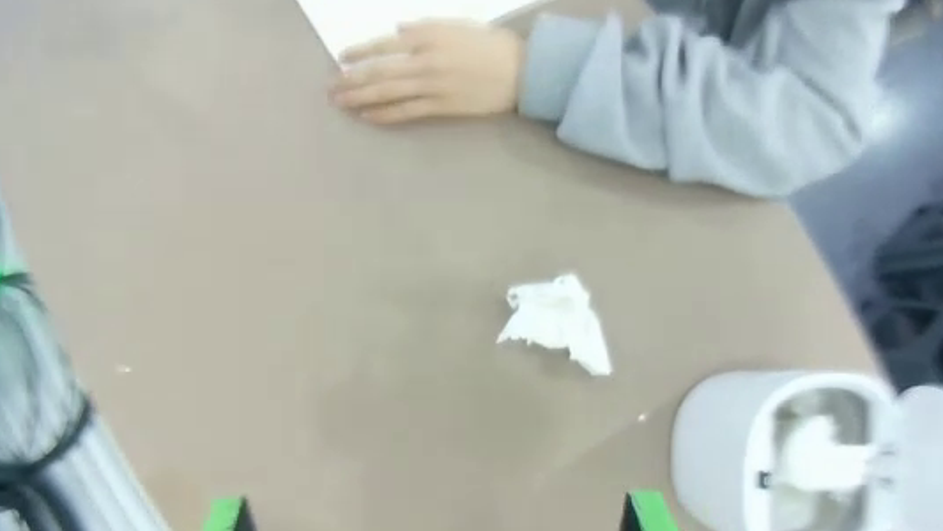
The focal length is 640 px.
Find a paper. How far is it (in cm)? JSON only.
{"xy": [554, 317], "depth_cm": 48.1}
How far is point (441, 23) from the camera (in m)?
0.46
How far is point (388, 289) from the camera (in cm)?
49.2
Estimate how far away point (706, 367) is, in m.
0.51
